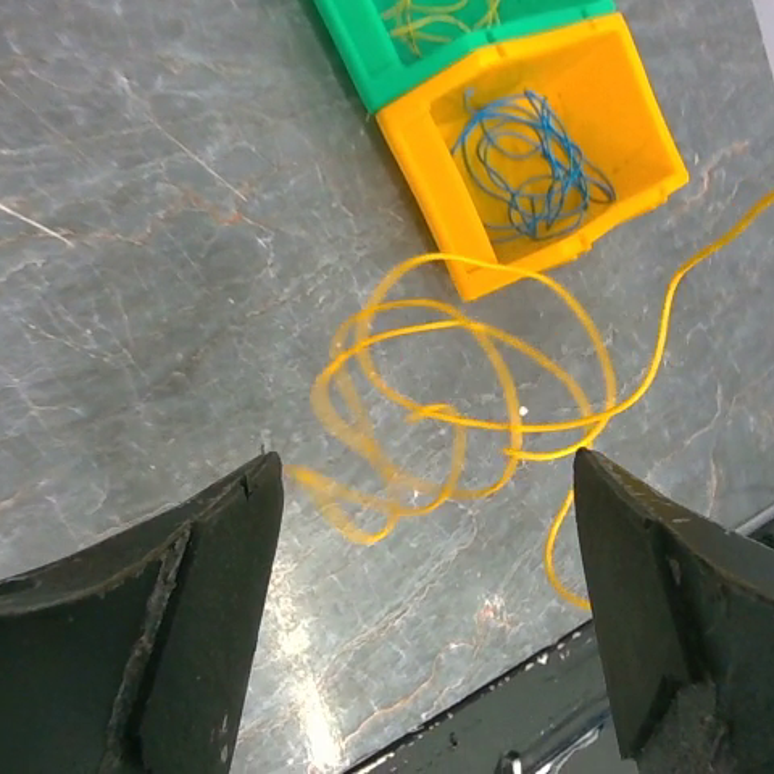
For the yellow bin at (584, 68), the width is 5 in.
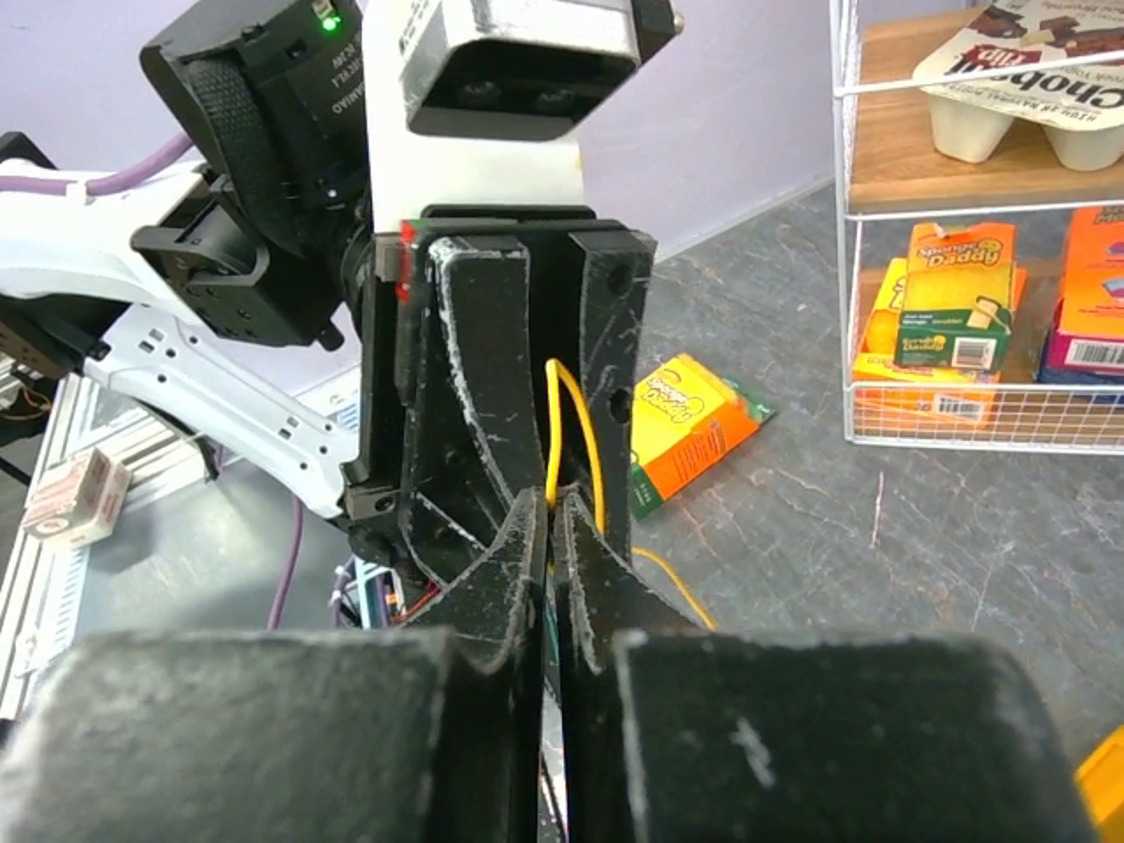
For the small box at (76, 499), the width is 4 in.
